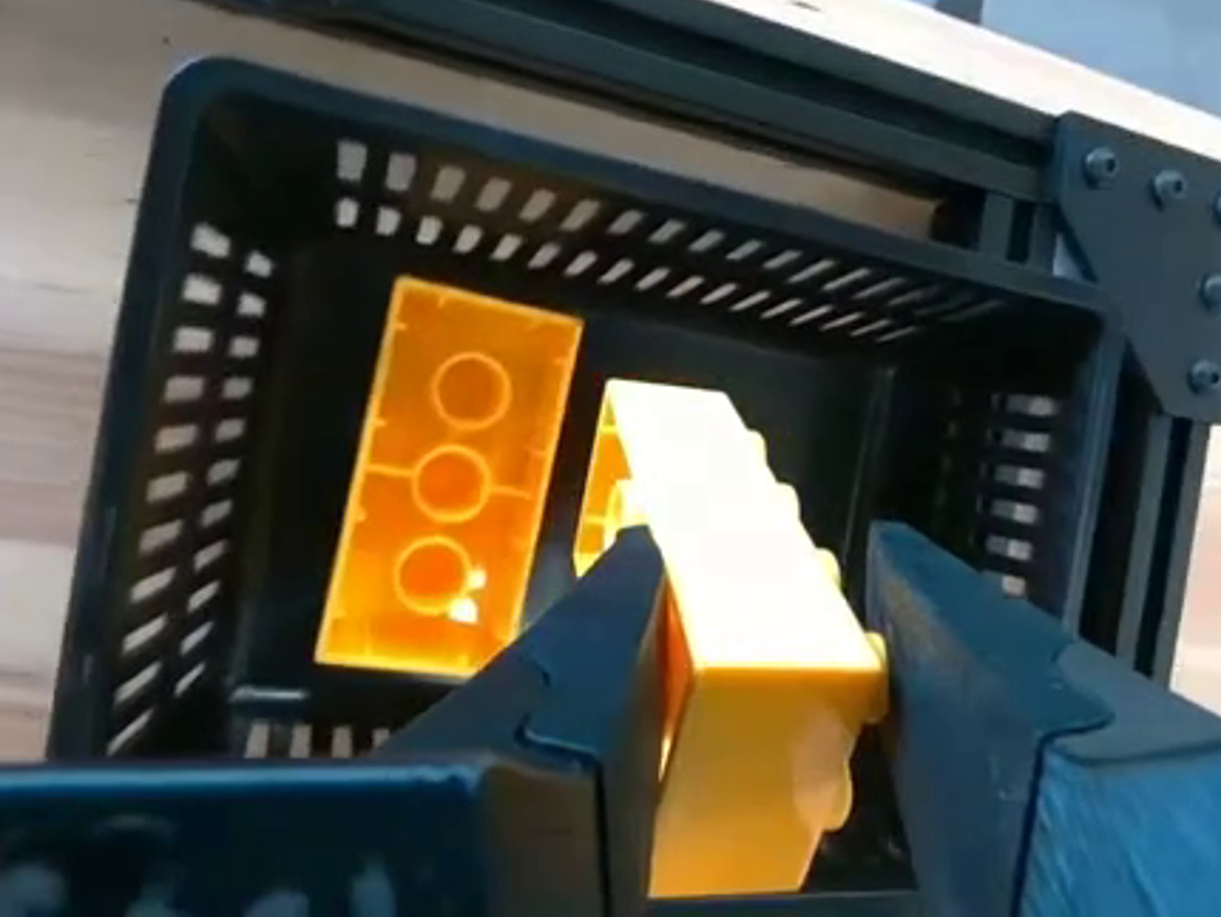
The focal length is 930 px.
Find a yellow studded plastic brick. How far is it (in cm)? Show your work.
Location: (475, 353)
Edge pixels: (411, 667), (488, 300)
Span in the image = sqrt((488 - 411)**2 + (667 - 300)**2) = 375 px
Real span ~ 6.4 cm
Distance = focal length * real span / span in the image = 930 * 6.4 / 375 = 15.9 cm
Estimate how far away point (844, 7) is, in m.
0.207
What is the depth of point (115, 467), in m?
0.110
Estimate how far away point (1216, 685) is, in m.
0.257
